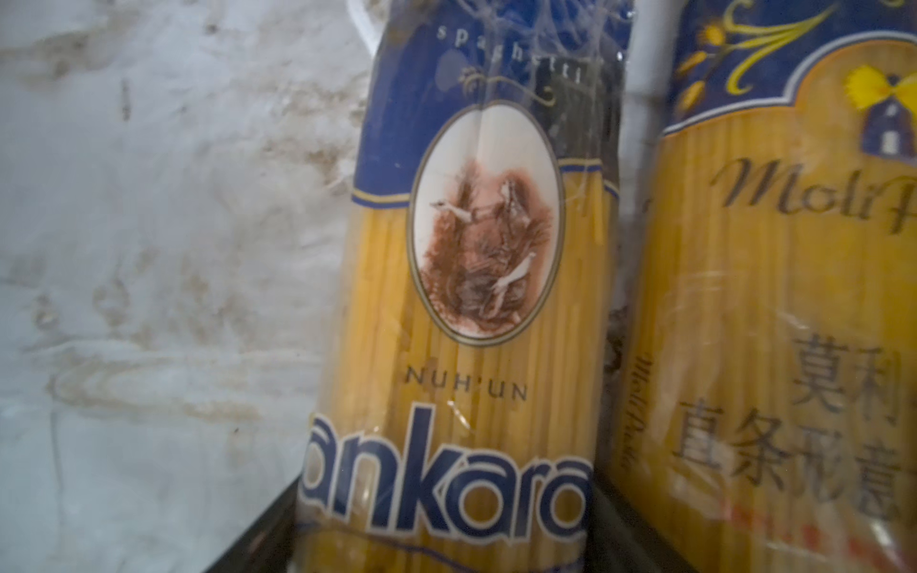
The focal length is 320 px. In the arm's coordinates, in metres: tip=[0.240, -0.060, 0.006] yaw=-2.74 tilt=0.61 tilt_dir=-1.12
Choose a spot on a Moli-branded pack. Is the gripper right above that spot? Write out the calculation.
Moli-branded pack: pixel (762, 462)
Spot straight below the gripper: (449, 486)
Offset right in the image ≈ 0.068 m
Offset up in the image ≈ 0.015 m
Image right, in the arm's axes = (cos(yaw), sin(yaw)) = (cos(-2.74), sin(-2.74)) = (-0.920, -0.391)
Image up, in the arm's axes = (-sin(yaw), cos(yaw)) = (0.391, -0.920)
Move = offset right × image right + offset up × image up = 0.068 × (-0.920, -0.391) + 0.015 × (0.391, -0.920) = (-0.057, -0.040) m
New position = tip + move = (0.240, -0.060) + (-0.057, -0.040) = (0.183, -0.100) m
Length of the move = √((-0.057)² + (-0.040)²) = 0.070 m
Lined up (within 0.02 m)? 0.070 ≥ 0.02, so no
